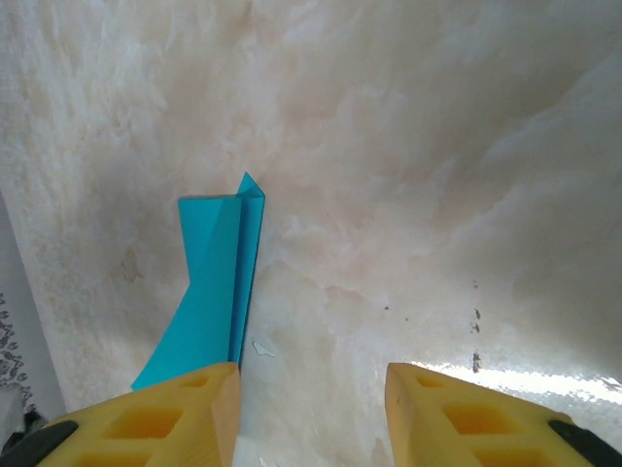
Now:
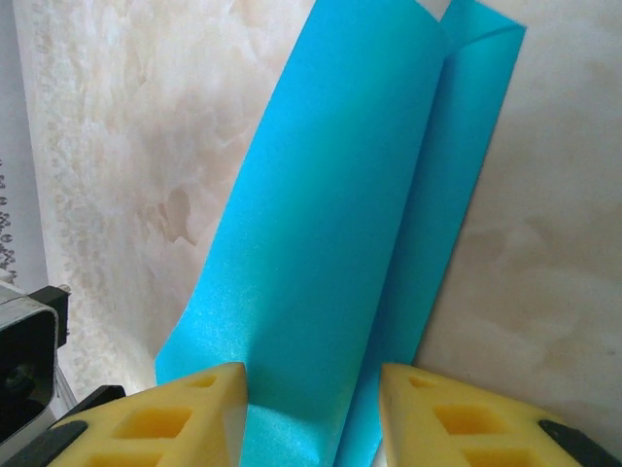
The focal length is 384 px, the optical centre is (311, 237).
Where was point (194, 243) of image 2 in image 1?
[144, 276]
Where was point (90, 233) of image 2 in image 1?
[82, 308]
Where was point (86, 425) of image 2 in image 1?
on the gripper
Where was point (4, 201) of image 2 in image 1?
[6, 314]
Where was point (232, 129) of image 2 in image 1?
[144, 205]
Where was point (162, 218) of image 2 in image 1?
[124, 270]
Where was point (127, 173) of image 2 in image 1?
[98, 251]
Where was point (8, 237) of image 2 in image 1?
[14, 344]
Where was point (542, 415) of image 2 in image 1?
on the gripper
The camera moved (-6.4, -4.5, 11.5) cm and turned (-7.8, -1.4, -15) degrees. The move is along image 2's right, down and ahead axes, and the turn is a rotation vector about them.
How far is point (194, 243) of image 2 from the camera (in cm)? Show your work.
Same point in image 1: (144, 276)
Lens distortion: small
Corrected for the turn = (144, 276) rotated by (7.8, 1.4, 15) degrees = (157, 181)
Disparity in y = 181 - 243 = -62 px
Pixels from centre = 181 - 237 = -56 px
Depth = (focal length * move down - pixels from centre * move ahead) / disparity = (384 * (-4.5) - (-56) * 11.5) / (-62) = (-1728 - (-644)) / (-62) = -1084 / (-62) = 17.5 cm
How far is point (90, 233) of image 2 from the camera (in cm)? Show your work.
Same point in image 1: (82, 308)
Lens distortion: small
Corrected for the turn = (82, 308) rotated by (7.8, 1.4, 15) degrees = (92, 196)
Disparity in y = 196 - 233 = -37 px
Pixels from centre = 196 - 237 = -41 px
Depth = (focal length * move down - pixels from centre * move ahead) / disparity = (384 * (-4.5) - (-41) * 11.5) / (-37) = (-1728 - (-471.5)) / (-37) = -1256.5 / (-37) = 34.0 cm
